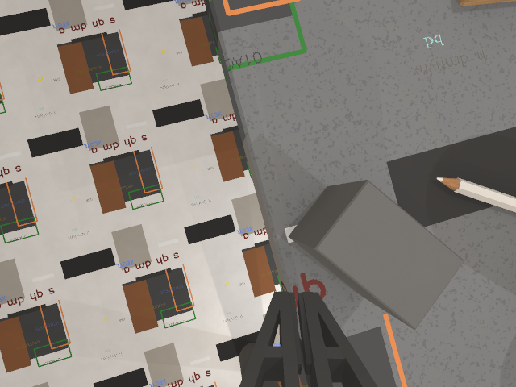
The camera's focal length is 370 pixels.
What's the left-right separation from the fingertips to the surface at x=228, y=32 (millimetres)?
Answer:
30 mm to the left
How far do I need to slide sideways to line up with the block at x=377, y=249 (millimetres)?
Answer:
39 mm to the right
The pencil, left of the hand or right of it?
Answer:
Right
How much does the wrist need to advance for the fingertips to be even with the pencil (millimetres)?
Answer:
Approximately 114 mm
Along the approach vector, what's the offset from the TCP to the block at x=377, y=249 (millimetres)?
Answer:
Approximately 49 mm
